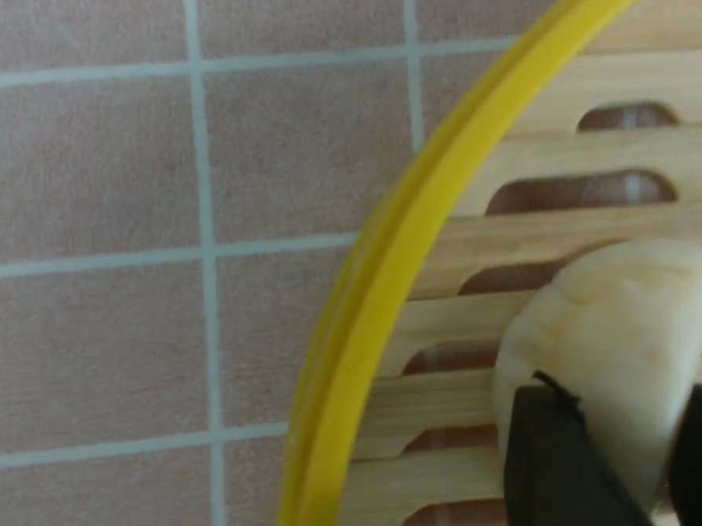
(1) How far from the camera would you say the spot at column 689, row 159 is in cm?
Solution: 13.9
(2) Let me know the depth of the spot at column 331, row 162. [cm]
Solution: 15.4
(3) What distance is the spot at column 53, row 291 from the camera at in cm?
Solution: 15.0
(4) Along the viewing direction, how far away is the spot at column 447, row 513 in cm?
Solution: 13.4
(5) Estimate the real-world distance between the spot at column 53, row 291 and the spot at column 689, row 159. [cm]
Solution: 13.2
